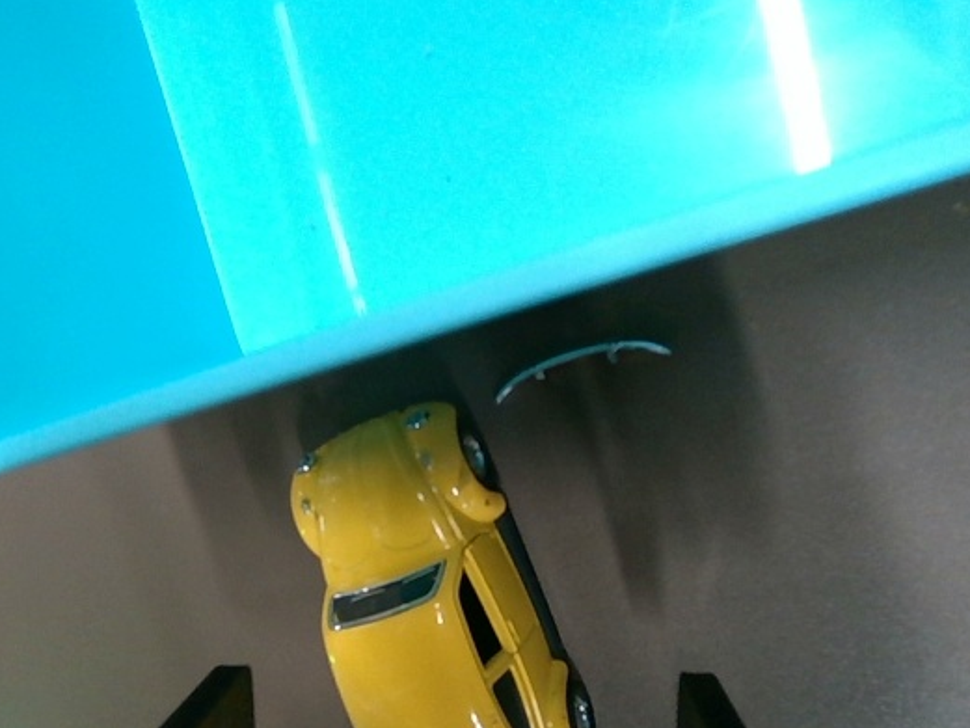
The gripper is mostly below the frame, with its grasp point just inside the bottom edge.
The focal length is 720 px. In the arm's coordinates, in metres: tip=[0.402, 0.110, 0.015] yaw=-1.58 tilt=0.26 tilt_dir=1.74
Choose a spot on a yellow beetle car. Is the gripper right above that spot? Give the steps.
Yellow beetle car: at (462, 691)
Spot straight below the gripper: (466, 712)
Error right in the picture ≈ 0.003 m
Error up in the picture ≈ 0.010 m
Picture right, in the arm's axes = (cos(yaw), sin(yaw)) = (cos(-1.58), sin(-1.58)) = (-0.009, -1.000)
Picture up, in the arm's axes = (-sin(yaw), cos(yaw)) = (1.000, -0.009)
Move = error right × picture right + error up × picture up = 0.003 × (-0.009, -1.000) + 0.010 × (1.000, -0.009) = (0.010, -0.003) m
New position = tip + move = (0.402, 0.110) + (0.010, -0.003) = (0.412, 0.107) m
Distance to move = √(0.010² + (-0.003)²) = 0.010 m
Lined up (within 0.02 m)? 0.010 < 0.02, so yes
